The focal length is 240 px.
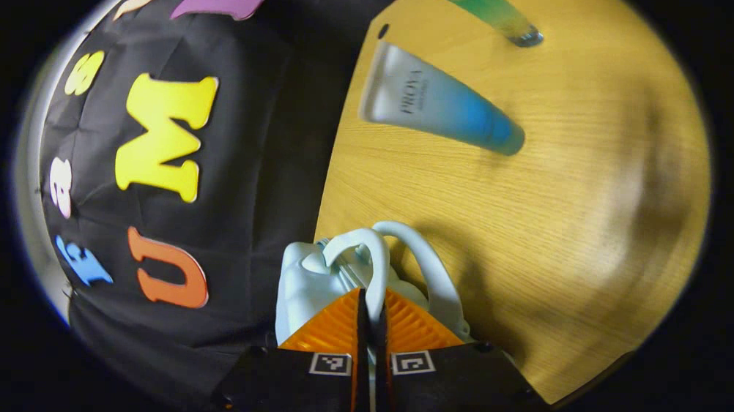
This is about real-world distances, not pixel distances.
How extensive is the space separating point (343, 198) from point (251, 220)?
271mm

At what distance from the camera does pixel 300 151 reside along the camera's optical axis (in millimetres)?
554

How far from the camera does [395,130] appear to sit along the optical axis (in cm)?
32.7

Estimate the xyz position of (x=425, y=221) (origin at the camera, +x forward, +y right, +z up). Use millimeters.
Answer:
(249, 63, -19)

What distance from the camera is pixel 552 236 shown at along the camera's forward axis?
122 millimetres

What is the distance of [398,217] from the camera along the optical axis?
0.297 metres

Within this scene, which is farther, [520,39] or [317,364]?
[520,39]

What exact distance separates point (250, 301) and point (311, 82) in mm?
738

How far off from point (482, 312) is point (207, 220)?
24.47 inches

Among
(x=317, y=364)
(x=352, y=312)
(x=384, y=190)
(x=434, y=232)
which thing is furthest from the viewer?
(x=384, y=190)

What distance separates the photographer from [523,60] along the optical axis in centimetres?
13.7

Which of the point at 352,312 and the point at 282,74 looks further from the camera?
the point at 282,74

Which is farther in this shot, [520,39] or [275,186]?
[275,186]

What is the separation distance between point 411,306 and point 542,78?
21.6 centimetres

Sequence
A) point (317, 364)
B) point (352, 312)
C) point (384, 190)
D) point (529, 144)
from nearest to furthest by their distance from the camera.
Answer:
point (317, 364)
point (352, 312)
point (529, 144)
point (384, 190)

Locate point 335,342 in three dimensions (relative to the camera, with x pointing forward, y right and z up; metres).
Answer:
(0.083, -0.013, -0.065)

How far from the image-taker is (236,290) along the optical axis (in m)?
0.584

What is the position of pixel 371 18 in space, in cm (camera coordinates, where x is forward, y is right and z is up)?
(48.9, 0.9, 63.8)

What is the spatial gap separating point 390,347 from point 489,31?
0.329 meters

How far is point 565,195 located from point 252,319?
842 mm

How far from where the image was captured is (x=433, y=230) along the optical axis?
23.5 centimetres

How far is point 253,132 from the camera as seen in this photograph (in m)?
0.496

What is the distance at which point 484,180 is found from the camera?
7.23 inches
